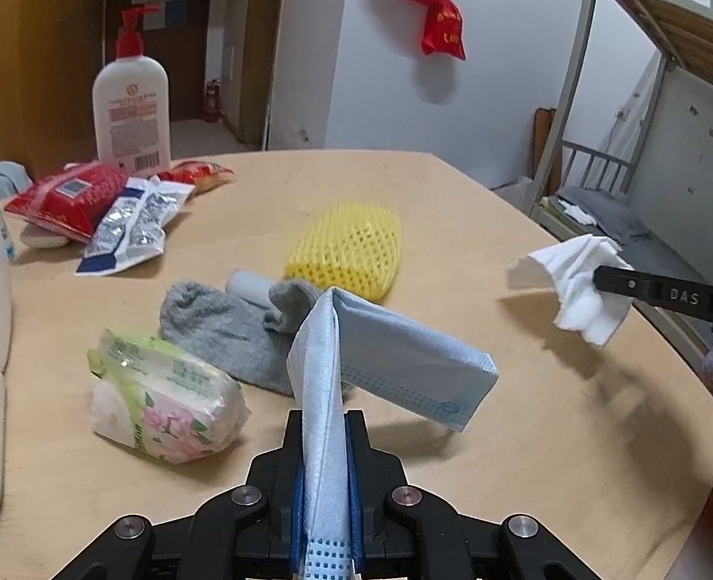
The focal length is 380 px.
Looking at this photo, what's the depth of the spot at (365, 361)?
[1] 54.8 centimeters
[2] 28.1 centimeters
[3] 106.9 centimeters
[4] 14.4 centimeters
4
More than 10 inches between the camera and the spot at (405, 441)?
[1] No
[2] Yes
1
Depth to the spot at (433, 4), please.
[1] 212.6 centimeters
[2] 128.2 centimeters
2
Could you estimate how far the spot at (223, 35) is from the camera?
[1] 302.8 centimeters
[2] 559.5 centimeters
1
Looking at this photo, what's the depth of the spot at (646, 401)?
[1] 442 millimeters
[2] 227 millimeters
2
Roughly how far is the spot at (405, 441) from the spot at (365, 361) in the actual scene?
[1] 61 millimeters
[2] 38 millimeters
1
